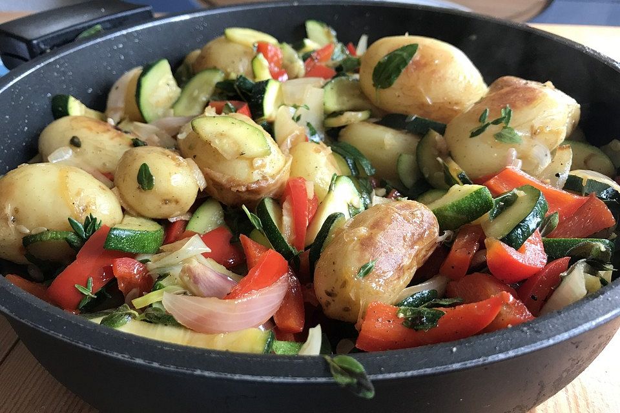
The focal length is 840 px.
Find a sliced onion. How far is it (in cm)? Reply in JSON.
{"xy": [227, 310], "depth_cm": 32.6}
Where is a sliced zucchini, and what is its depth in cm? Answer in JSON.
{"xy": [201, 339], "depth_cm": 32.2}
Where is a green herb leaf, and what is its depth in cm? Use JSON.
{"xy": [392, 66], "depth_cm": 44.6}
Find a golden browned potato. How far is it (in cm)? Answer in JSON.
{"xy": [526, 120], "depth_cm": 40.8}
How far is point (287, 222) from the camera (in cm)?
38.6
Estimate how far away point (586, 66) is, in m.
0.478
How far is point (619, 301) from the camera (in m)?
0.298
